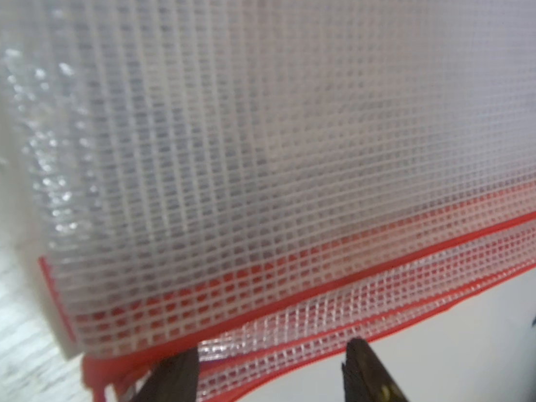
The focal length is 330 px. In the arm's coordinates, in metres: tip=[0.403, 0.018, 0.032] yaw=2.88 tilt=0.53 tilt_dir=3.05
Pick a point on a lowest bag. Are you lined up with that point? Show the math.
Lowest bag: at (310, 350)
Going straight down, the gripper lands at: (259, 335)
Error right in the image ≈ 0.020 m
Error up in the image ≈ -0.015 m
Image right, in the arm's axes = (cos(yaw), sin(yaw)) = (cos(2.88), sin(2.88)) = (-0.966, 0.259)
Image up, in the arm's axes = (-sin(yaw), cos(yaw)) = (-0.259, -0.966)
Move = error right · image right + error up · image up = 0.020 · (-0.966, 0.259) + (-0.015) · (-0.259, -0.966) = (-0.015, 0.020) m
Target = tip + move = (0.403, 0.018) + (-0.015, 0.020) = (0.388, 0.038) m
Distance to move = √((-0.015)² + 0.020²) = 0.025 m
Lined up (within 0.02 m)? 0.025 ≥ 0.02, so no
